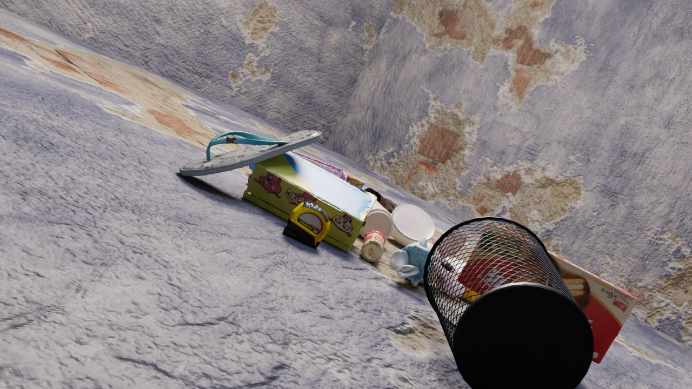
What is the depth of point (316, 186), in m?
0.880
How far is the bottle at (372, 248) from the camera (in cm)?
93.2
